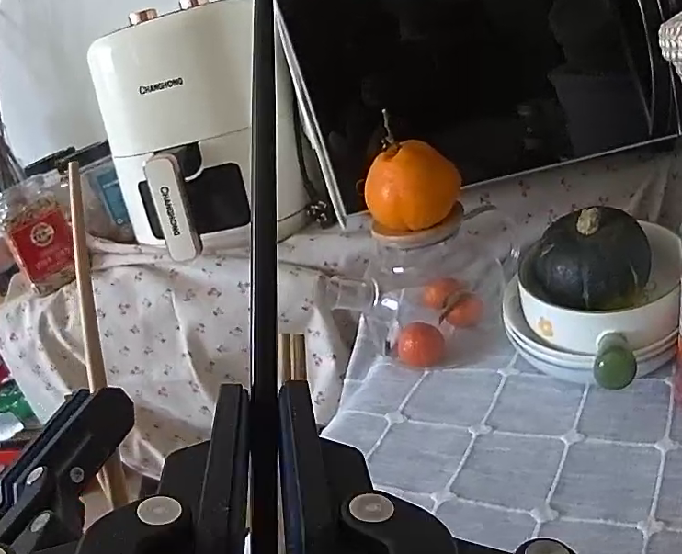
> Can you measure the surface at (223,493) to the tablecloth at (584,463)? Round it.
Roughly 34 cm.
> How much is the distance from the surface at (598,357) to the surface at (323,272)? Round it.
Roughly 33 cm.
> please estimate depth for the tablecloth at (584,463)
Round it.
Roughly 35 cm.
